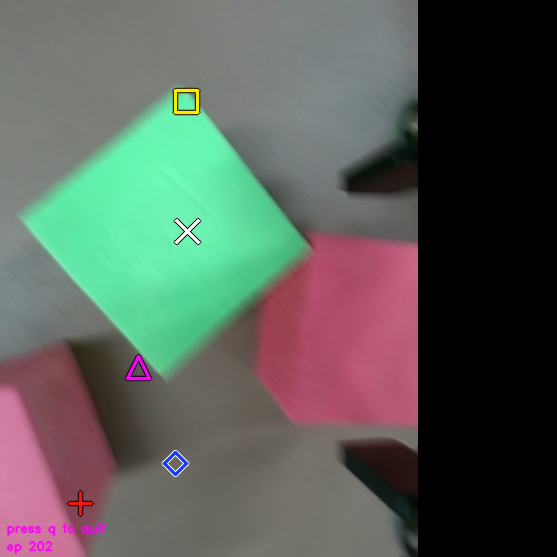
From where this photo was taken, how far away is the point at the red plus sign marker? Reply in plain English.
Along the camera's viewing axis, the point at the red plus sign marker is 13.5 centimeters out.
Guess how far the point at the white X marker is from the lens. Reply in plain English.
In camera coordinates, the point at the white X marker has a depth of 12.2 centimeters.
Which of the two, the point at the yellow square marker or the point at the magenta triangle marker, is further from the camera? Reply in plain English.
Seen from the camera, of the point at the yellow square marker and the point at the magenta triangle marker the further one is the point at the magenta triangle marker.
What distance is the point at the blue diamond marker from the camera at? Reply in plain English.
The point at the blue diamond marker appears at a camera distance of 18.6 centimeters.
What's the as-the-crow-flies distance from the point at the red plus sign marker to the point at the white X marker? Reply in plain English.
The distance separating the point at the red plus sign marker and the point at the white X marker is roughly 9.6 centimeters.
